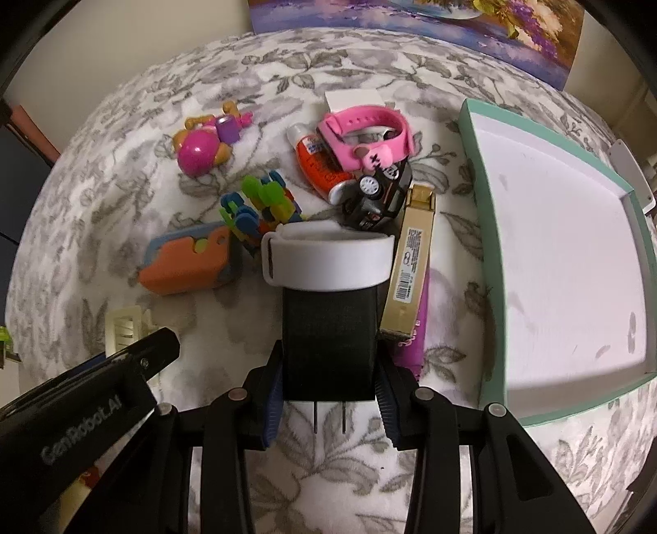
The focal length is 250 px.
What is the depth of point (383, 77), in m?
0.186
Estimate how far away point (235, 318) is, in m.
0.140
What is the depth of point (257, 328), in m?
0.138
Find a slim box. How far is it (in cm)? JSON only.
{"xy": [411, 258], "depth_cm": 11.0}
